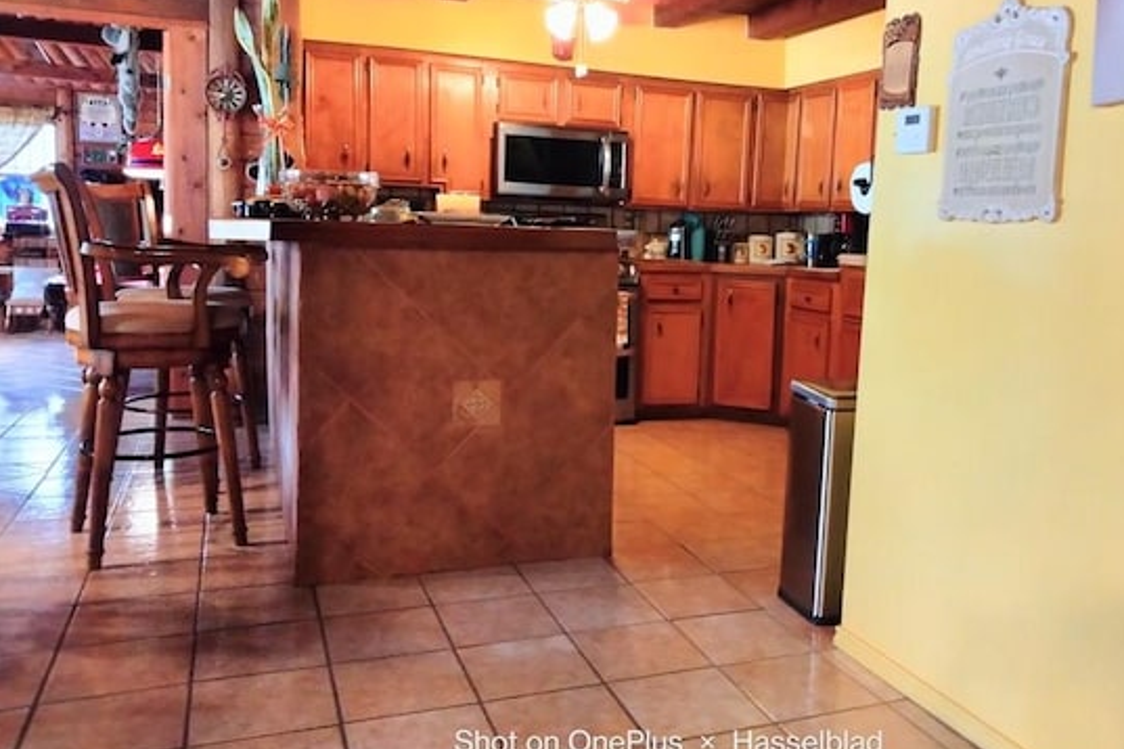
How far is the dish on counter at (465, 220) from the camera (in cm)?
288.7
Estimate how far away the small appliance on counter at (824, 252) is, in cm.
512.1
